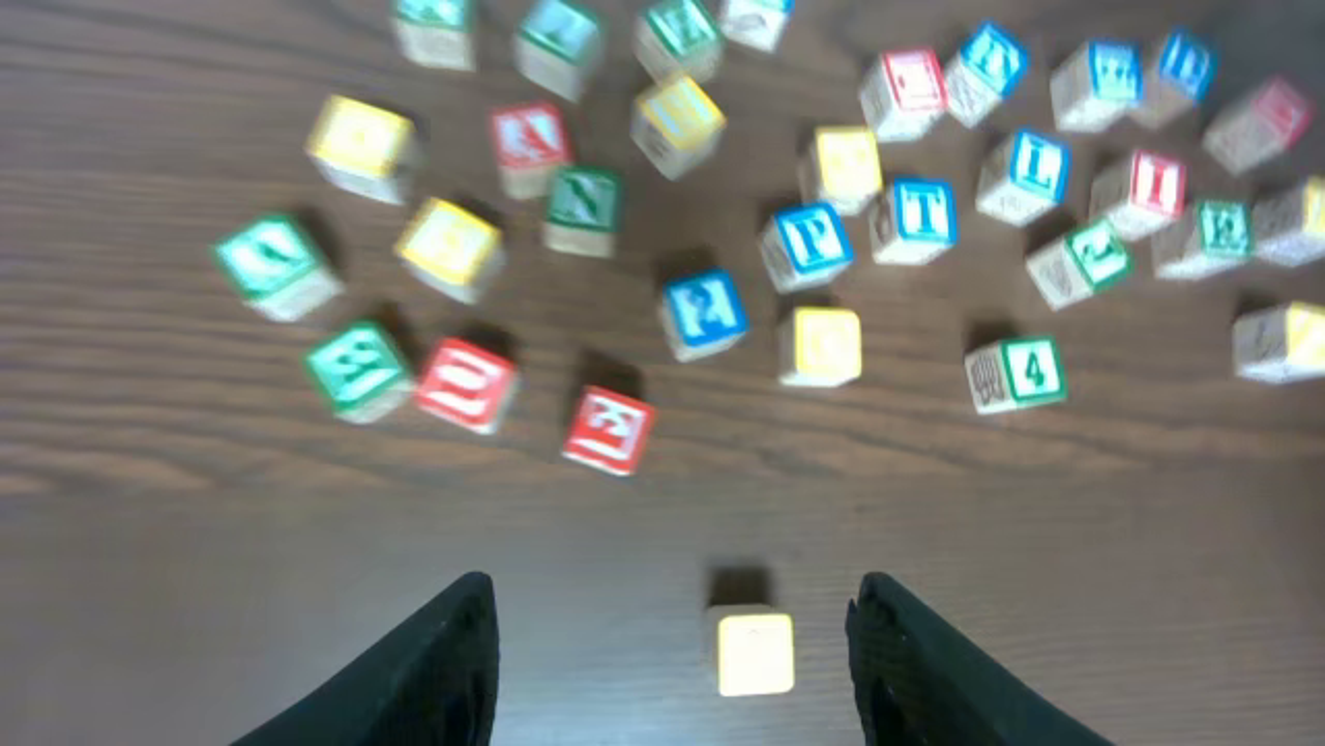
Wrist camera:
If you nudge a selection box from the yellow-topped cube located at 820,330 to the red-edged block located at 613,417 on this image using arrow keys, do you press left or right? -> left
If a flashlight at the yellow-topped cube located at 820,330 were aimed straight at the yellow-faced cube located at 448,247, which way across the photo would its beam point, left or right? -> left
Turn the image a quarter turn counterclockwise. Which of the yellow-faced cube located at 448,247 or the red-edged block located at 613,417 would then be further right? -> the red-edged block
